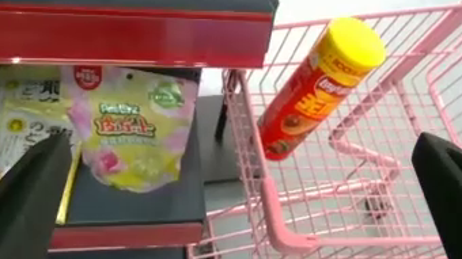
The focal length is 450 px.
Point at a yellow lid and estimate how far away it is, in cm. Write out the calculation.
Position in the image: (353, 45)
Edge pixels: (332, 20), (377, 64)
Span in the image = √((377 - 332)² + (64 - 20)²) = 63 px
Real span ≈ 6.7 cm
Depth = focal length × real span / span in the image = 450 × 6.7 / 63 = 47.9 cm
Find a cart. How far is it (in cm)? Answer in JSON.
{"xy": [277, 239], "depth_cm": 45.2}
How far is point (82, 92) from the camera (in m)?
0.562
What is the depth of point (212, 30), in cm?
30.3
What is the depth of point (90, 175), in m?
0.683
